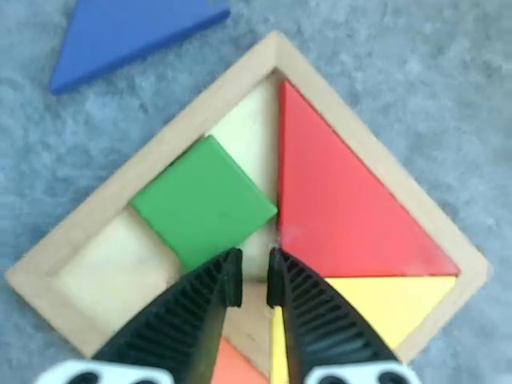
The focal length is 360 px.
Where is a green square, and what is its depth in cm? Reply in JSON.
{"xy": [204, 201], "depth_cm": 11.9}
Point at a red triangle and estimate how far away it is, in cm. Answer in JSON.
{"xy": [344, 201], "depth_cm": 12.8}
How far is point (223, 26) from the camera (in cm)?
13.1
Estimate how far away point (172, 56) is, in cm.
12.9
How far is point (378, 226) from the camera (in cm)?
12.9
